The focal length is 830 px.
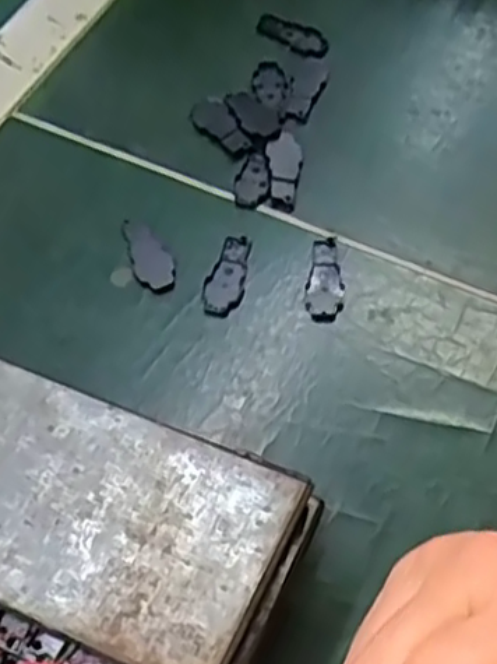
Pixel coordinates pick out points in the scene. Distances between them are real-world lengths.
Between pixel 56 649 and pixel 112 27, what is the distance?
13.03 inches

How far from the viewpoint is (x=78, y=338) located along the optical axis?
1.117 feet

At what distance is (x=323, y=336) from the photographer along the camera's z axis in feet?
1.097

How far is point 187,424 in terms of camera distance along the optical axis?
317mm

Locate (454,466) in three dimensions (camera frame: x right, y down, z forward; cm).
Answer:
(7.6, 4.9, 29.8)

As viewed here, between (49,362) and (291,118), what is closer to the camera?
(49,362)

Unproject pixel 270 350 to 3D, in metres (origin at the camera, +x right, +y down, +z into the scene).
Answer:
(0.009, 0.007, 0.334)

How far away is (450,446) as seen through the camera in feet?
0.994

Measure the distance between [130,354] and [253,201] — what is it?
93mm

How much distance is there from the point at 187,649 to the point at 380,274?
0.591 feet

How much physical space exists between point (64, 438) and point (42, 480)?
1.5 centimetres

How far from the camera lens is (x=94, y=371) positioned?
330mm

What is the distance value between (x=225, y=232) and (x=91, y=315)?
6.8cm

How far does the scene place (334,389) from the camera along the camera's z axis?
0.320 metres

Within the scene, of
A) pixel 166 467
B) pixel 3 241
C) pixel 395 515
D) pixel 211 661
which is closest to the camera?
pixel 211 661

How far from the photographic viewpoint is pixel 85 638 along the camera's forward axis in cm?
22.9

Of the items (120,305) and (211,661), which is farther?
(120,305)

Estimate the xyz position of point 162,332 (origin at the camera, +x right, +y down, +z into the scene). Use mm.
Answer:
(-35, 0, 341)

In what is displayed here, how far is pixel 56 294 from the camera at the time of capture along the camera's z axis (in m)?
0.357

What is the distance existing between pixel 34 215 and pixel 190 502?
0.188 metres

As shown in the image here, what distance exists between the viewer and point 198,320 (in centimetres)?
34.3

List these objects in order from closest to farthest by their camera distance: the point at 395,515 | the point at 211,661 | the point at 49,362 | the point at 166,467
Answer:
1. the point at 211,661
2. the point at 166,467
3. the point at 395,515
4. the point at 49,362

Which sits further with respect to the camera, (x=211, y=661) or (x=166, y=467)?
(x=166, y=467)
